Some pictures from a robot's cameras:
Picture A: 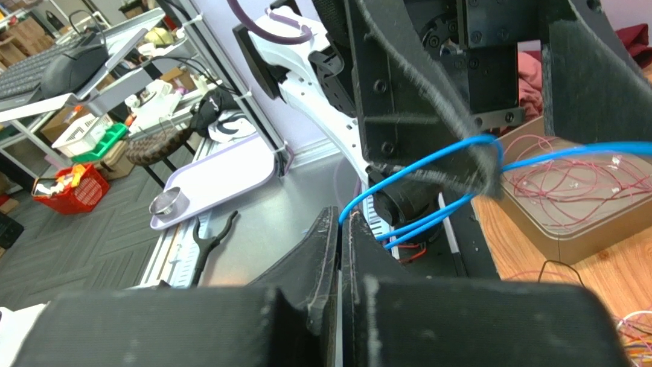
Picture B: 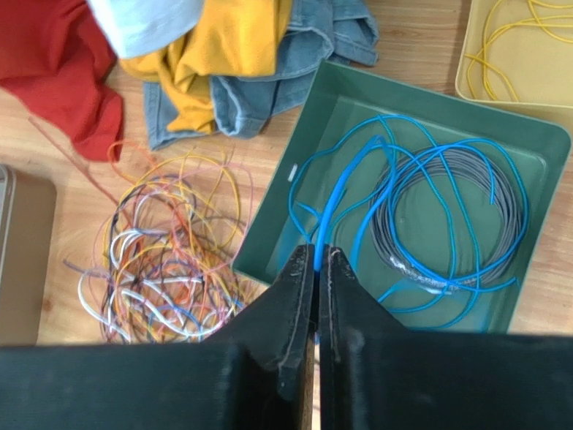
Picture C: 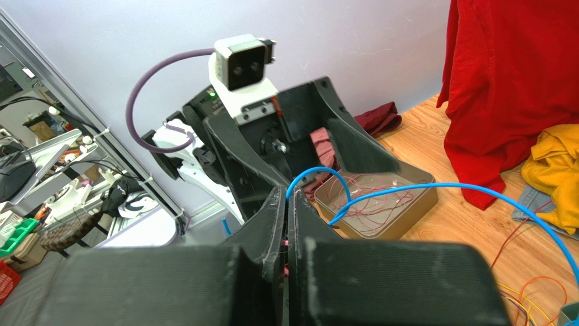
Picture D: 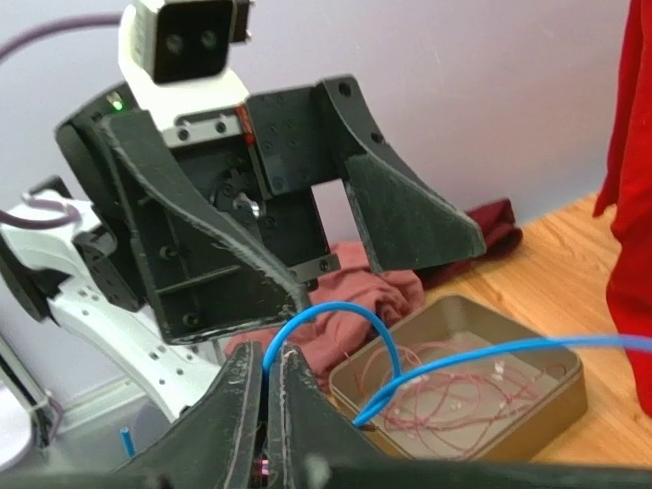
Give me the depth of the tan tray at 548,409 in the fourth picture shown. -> Roughly 0.578m.
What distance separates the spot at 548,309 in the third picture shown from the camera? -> Somewhere near 0.381m.
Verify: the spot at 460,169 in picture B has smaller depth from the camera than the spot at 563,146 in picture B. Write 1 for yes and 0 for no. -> 0
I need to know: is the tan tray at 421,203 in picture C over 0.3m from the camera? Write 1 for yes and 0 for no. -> 1
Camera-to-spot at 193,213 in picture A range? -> Maybe 0.825m.
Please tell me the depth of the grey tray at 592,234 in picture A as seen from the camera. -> I'd say 0.416m.
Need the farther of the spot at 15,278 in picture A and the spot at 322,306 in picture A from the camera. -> I'd go with the spot at 15,278 in picture A.
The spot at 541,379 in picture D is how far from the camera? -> Roughly 0.666m.
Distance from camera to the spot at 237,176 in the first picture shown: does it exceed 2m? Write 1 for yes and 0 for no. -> 0
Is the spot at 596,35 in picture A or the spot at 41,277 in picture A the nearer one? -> the spot at 596,35 in picture A
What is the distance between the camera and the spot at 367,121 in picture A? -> About 0.184m from the camera.
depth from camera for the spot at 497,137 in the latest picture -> Roughly 0.897m from the viewpoint.
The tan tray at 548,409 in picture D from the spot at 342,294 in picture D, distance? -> Somewhere around 0.273m.
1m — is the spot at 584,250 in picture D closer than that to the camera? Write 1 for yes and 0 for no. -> 1
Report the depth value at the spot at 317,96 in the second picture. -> Looks like 0.387m.
